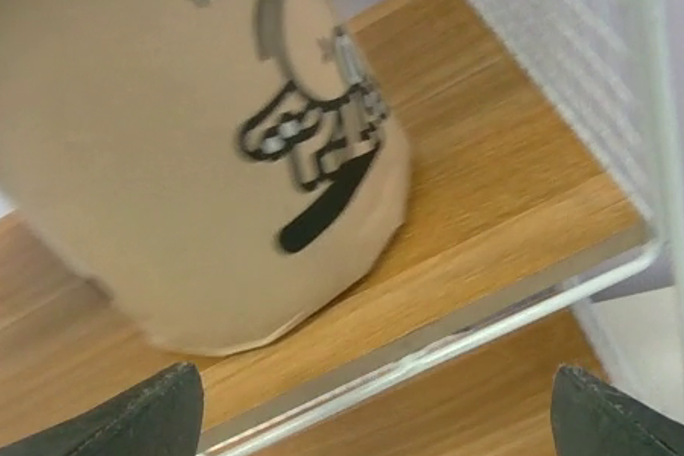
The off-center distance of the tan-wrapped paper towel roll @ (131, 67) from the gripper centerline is 4.9 cm to the left.
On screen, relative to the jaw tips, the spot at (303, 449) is lower.
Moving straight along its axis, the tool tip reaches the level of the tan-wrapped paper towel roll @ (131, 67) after 4.0 cm.
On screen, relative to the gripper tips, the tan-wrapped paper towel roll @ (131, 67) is higher.
